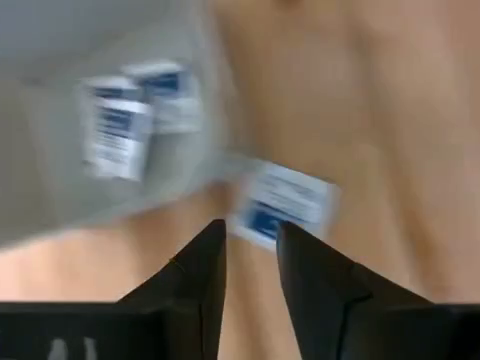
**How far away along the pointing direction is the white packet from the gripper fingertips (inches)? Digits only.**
3.3

